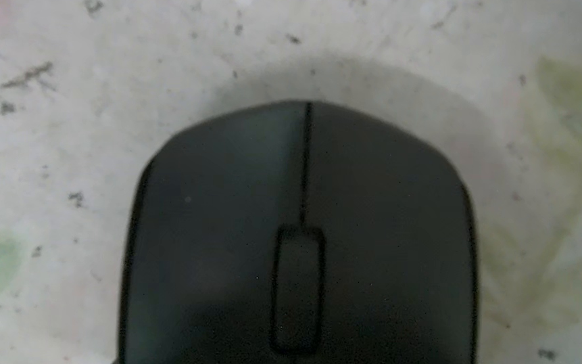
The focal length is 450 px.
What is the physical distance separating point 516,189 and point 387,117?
0.089 feet

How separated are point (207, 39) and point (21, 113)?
0.038 meters

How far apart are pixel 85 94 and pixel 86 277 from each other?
0.038 m

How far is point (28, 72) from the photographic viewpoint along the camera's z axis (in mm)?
79

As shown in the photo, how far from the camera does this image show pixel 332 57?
2.97 inches

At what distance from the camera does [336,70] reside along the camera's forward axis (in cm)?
7.6

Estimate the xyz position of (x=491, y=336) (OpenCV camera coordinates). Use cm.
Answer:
(4.1, 2.9, 10.0)

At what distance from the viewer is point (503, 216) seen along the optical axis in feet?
0.286

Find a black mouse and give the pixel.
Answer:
[299,255]

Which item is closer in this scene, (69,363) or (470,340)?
(470,340)

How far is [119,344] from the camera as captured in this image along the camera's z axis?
0.071 metres

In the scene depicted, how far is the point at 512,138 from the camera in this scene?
0.263 ft

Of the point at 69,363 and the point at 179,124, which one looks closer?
the point at 179,124

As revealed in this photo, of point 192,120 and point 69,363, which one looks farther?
point 69,363

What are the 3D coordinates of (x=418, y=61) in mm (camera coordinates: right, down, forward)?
(21, -19, 75)

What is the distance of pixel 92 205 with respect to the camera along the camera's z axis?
9.0 cm

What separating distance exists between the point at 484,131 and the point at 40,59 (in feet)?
0.260

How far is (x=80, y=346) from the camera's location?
4.18 inches
